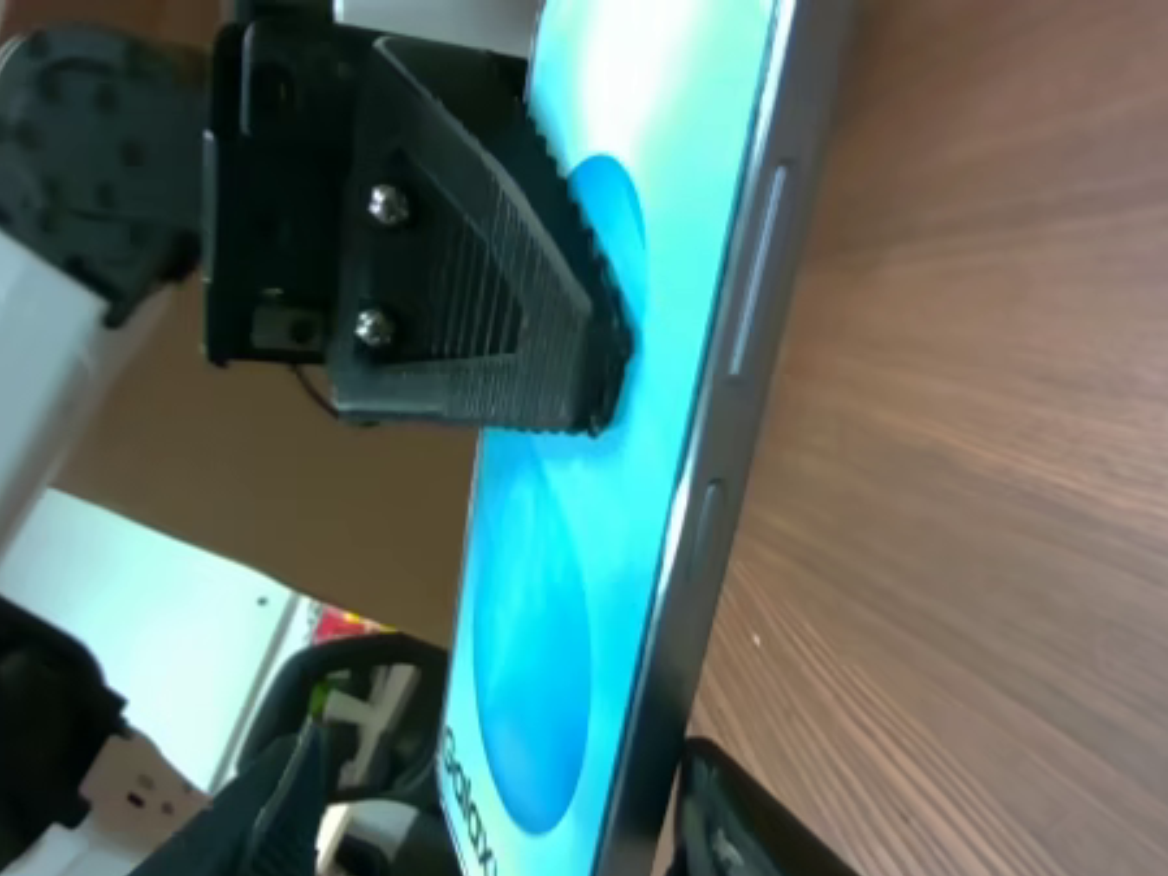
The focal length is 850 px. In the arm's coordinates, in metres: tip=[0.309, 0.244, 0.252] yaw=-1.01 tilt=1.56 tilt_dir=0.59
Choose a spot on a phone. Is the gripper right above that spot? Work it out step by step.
Phone: pixel (568, 648)
Spot straight below the gripper: (633, 826)
Gap right in the picture ≈ 0.003 m
Gap up in the picture ≈ 0.024 m
Picture right, in the arm's axes = (cos(yaw), sin(yaw)) = (cos(-1.01), sin(-1.01)) = (0.532, -0.847)
Picture up, in the arm's axes = (-sin(yaw), cos(yaw)) = (0.847, 0.532)
Move = gap right × picture right + gap up × picture up = 0.003 × (0.532, -0.847) + 0.024 × (0.847, 0.532) = (0.022, 0.010) m
New position = tip + move = (0.309, 0.244) + (0.022, 0.010) = (0.331, 0.254) m
Distance to move = √(0.022² + 0.010²) = 0.024 m
Lined up (within 0.02 m)? 0.024 ≥ 0.02, so no
